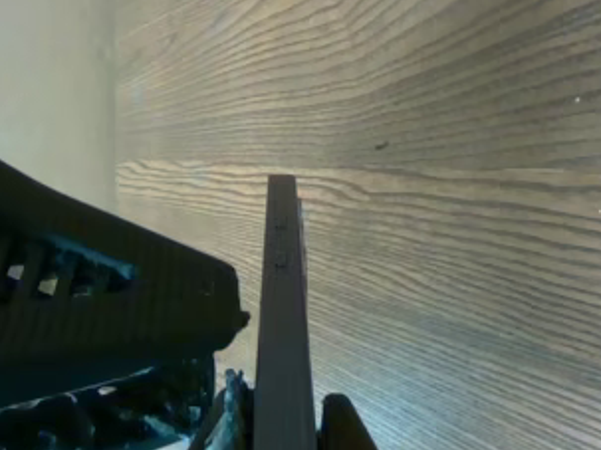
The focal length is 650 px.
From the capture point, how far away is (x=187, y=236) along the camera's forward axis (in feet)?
1.958

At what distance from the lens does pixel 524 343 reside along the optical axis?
0.272 metres

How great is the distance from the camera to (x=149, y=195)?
0.680 metres

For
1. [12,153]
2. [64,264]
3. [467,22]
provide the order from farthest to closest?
1. [12,153]
2. [467,22]
3. [64,264]

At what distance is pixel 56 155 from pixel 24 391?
75.5 centimetres

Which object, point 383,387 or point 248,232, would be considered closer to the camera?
point 383,387

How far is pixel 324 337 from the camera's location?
0.406 meters

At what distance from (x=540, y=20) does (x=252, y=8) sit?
25.9cm

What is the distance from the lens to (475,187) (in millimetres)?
290

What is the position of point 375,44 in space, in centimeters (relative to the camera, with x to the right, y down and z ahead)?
(4.1, -9.8, 34.3)

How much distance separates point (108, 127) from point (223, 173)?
339mm

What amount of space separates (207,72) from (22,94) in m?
0.328

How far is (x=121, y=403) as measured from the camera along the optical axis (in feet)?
0.316

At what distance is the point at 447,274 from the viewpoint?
30.9 centimetres

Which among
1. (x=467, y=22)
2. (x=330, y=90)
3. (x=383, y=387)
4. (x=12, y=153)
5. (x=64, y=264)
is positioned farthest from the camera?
(x=12, y=153)

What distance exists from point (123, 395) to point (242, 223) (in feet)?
1.305

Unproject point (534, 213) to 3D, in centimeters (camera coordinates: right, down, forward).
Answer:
(9.6, -0.5, 26.3)

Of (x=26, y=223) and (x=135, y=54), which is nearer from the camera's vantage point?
(x=26, y=223)

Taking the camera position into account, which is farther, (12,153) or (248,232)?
(12,153)

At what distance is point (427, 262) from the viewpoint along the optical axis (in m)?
0.321

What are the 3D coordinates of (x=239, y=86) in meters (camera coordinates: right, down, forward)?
(-0.047, -0.107, 0.489)

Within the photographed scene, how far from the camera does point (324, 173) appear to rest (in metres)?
0.395

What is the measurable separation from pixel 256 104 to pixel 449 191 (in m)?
0.203
